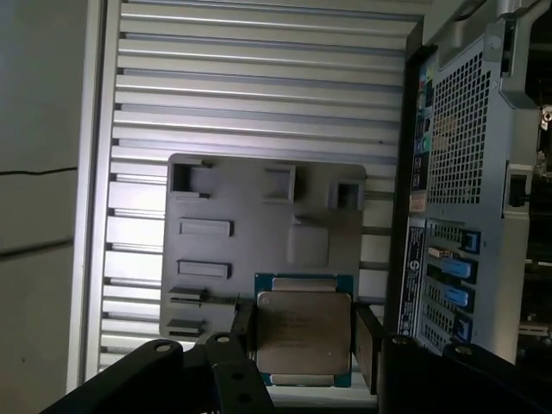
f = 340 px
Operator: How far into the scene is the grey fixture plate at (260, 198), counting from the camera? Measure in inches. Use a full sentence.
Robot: The estimated depth of the grey fixture plate at (260, 198) from the camera is 14.8 inches.
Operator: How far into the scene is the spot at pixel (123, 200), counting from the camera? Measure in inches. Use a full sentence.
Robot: The estimated depth of the spot at pixel (123, 200) from the camera is 15.1 inches.
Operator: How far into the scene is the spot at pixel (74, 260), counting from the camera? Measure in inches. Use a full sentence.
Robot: The estimated depth of the spot at pixel (74, 260) from the camera is 15.2 inches.
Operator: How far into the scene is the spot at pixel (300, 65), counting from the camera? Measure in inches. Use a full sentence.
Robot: The estimated depth of the spot at pixel (300, 65) from the camera is 14.8 inches.
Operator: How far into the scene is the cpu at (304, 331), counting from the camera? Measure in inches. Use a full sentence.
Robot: The estimated depth of the cpu at (304, 331) from the camera is 6.1 inches.
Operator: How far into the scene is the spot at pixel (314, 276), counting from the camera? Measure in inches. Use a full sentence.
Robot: The estimated depth of the spot at pixel (314, 276) from the camera is 6.4 inches.
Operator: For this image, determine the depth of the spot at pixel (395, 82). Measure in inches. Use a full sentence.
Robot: Relative to the camera, the spot at pixel (395, 82) sits at a depth of 14.7 inches.
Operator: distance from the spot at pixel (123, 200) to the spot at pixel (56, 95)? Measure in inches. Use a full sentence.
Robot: The distance of the spot at pixel (123, 200) from the spot at pixel (56, 95) is about 44.5 inches.
